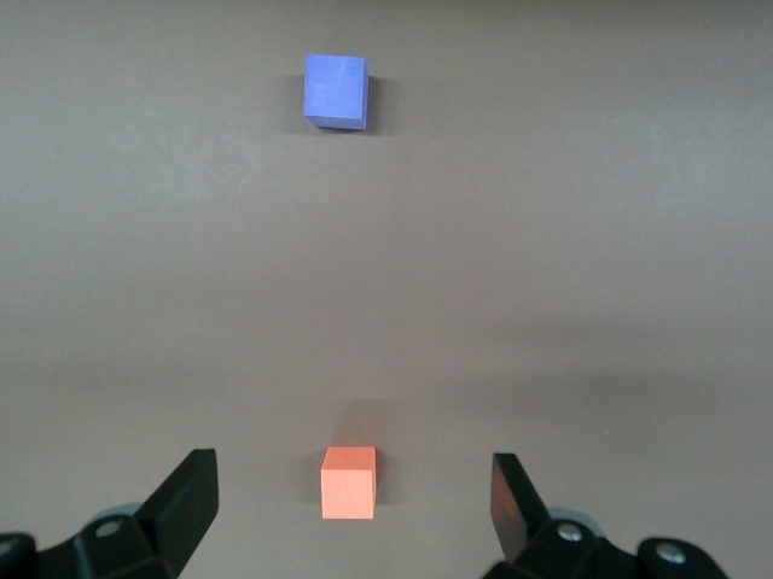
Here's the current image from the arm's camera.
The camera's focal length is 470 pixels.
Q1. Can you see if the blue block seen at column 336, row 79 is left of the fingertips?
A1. yes

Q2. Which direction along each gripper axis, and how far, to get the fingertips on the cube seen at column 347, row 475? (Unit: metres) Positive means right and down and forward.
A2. [-0.036, 0.201, 0.364]

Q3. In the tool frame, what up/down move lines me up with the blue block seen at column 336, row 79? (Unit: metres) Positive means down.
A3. -0.239

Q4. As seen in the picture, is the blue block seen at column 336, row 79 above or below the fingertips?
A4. above

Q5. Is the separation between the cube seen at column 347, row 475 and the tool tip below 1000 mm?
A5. yes

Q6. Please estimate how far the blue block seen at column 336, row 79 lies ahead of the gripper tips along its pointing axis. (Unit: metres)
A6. 0.340

